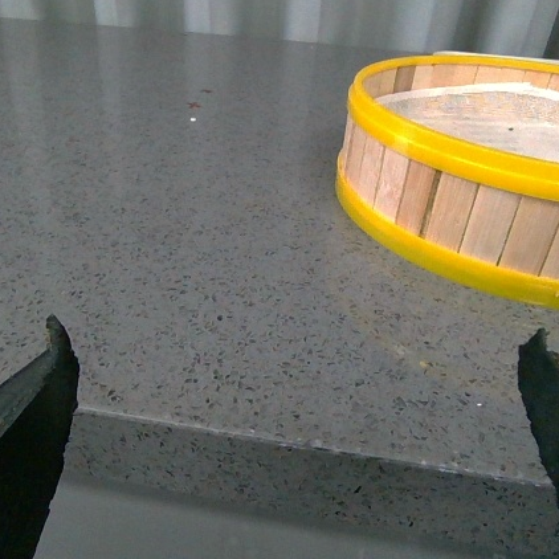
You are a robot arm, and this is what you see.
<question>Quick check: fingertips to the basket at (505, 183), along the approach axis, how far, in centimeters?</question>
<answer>12.8 cm</answer>
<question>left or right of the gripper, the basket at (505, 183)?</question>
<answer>Right</answer>
